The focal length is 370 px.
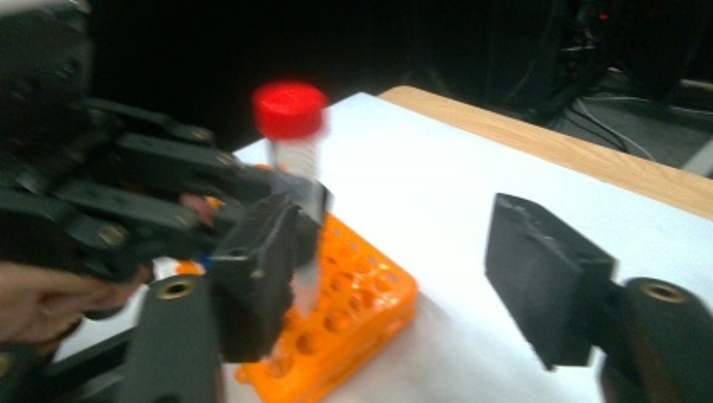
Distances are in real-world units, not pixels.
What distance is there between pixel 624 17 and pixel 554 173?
181.6cm

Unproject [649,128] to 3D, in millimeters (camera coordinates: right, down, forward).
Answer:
(1231, -304, 1519)

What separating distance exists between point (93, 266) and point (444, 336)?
0.23 m

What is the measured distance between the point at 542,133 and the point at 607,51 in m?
1.67

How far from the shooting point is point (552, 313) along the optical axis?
7.5 cm

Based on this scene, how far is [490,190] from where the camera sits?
0.40m

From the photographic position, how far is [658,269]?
0.955 ft

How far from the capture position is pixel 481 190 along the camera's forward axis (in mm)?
397

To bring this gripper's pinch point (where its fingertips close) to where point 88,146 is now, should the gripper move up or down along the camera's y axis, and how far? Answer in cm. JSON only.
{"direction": "up", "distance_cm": 2.8}

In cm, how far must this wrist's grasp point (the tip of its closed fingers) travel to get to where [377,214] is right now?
27.9

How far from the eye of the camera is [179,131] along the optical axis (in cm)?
16.6

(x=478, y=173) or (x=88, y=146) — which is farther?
(x=478, y=173)

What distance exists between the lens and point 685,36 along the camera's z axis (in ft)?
4.16

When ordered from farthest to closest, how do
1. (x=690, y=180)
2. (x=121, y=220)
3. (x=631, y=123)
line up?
(x=631, y=123) > (x=690, y=180) > (x=121, y=220)

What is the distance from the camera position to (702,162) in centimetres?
127.3

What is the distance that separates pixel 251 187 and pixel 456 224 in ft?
0.84

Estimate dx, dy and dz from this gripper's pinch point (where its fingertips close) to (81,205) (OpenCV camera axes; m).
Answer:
(-0.103, -0.005, 0.012)

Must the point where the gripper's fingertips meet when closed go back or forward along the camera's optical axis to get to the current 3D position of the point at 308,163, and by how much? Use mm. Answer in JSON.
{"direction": "forward", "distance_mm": 21}

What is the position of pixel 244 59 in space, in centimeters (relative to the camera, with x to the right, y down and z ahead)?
(-31.3, -39.9, 102.6)

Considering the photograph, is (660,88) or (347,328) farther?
(660,88)

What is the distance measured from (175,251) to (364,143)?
39.6 cm

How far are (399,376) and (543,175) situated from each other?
0.28 meters

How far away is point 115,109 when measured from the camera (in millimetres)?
163

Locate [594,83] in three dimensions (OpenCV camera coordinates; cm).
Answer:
(118.8, -58.9, 180.8)

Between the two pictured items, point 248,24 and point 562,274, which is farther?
point 248,24

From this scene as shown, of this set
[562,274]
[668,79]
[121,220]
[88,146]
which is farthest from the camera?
[668,79]

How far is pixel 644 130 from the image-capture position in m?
1.51
